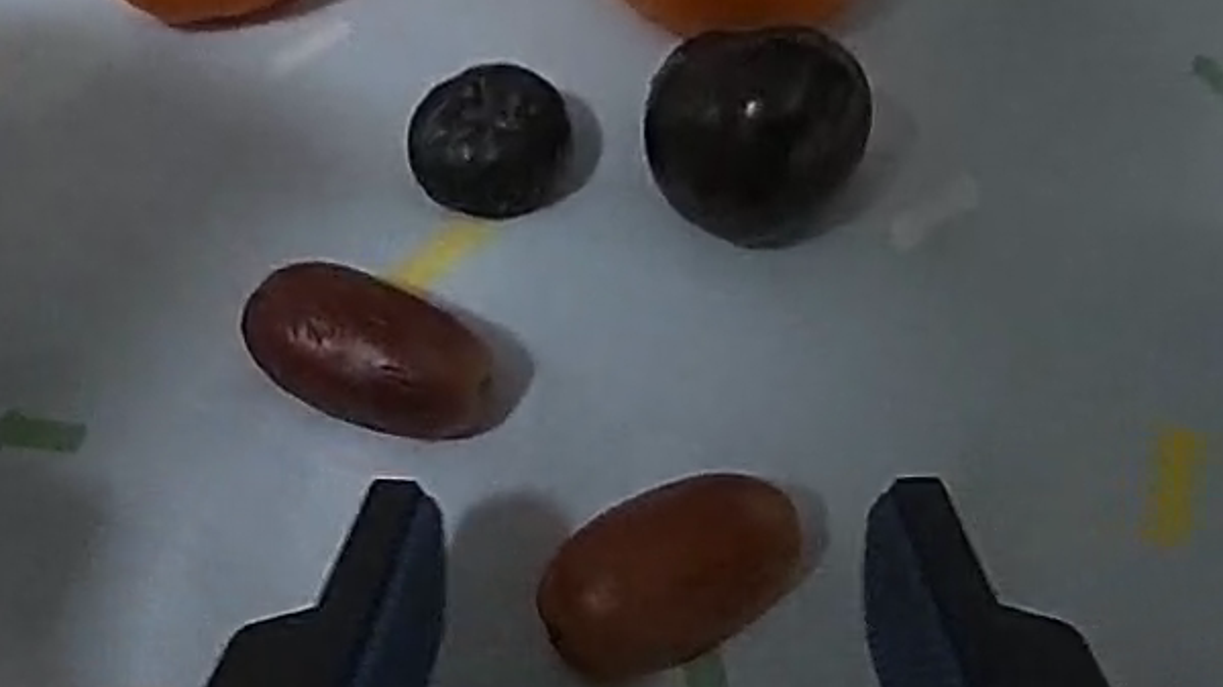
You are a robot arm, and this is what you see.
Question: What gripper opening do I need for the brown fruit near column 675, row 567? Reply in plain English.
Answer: The brown fruit near column 675, row 567 measures 1.8 centimetres across.

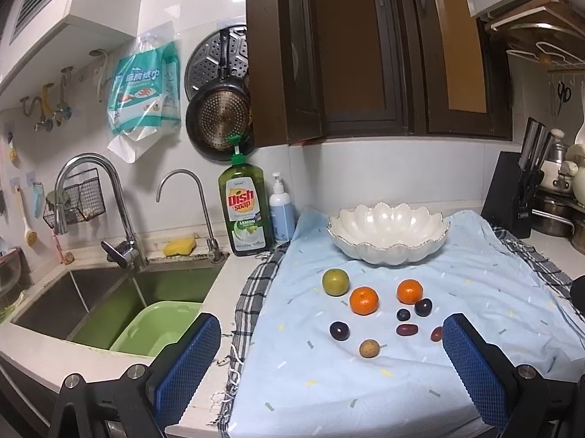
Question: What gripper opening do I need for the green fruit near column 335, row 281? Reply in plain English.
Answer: The green fruit near column 335, row 281 measures 4.6 centimetres across.

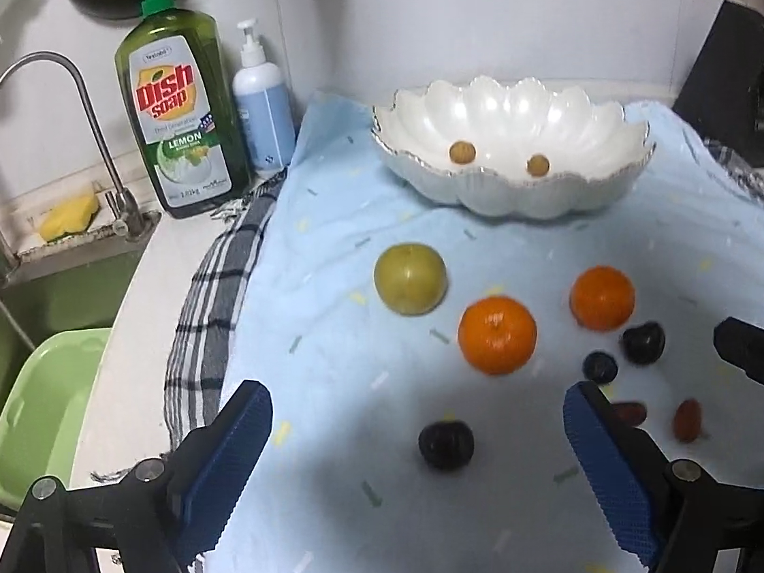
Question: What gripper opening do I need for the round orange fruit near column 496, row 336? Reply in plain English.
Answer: The round orange fruit near column 496, row 336 measures 4.5 centimetres across.

